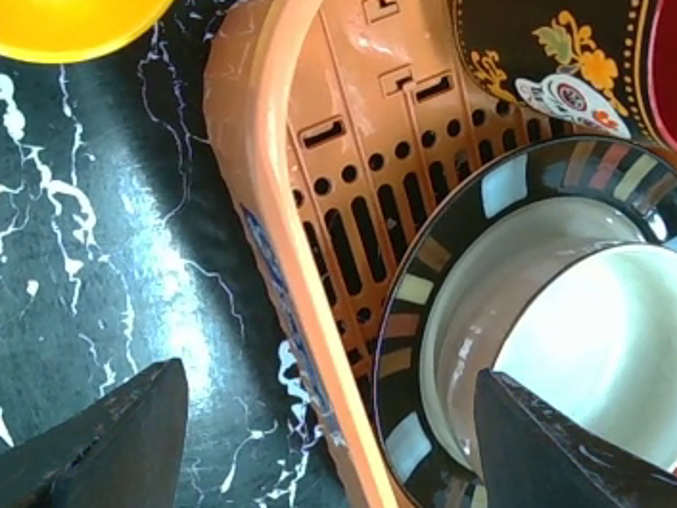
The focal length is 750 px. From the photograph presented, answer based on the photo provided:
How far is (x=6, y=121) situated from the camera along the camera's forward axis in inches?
13.10

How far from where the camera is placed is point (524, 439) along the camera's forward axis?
0.358 feet

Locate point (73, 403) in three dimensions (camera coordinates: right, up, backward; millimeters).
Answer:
(-134, -76, -377)

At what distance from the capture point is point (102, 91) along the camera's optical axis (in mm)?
345

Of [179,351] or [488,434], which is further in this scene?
[179,351]

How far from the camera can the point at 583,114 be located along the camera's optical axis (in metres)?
0.315

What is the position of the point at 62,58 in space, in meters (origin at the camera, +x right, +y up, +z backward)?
(-0.103, 0.073, -0.281)

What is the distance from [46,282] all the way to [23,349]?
0.116 ft

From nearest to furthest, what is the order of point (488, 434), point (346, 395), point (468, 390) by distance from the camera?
point (488, 434) < point (346, 395) < point (468, 390)

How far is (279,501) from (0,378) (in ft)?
0.573

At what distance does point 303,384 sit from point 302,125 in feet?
0.493

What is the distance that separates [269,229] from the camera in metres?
0.217

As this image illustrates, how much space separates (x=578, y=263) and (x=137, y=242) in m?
0.208

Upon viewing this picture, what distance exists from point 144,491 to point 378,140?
289mm

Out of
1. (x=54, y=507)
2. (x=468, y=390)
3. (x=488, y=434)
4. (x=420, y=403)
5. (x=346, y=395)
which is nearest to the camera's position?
(x=54, y=507)

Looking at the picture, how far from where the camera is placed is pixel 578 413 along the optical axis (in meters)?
0.407

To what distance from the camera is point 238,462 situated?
42.3cm

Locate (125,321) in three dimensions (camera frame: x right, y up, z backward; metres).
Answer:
(-0.107, -0.034, -0.376)

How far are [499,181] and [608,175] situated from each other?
0.067 meters

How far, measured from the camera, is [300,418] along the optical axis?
1.418 feet

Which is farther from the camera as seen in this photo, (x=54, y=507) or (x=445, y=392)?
(x=445, y=392)

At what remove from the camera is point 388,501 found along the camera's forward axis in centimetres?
25.6

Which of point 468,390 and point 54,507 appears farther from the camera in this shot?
point 468,390
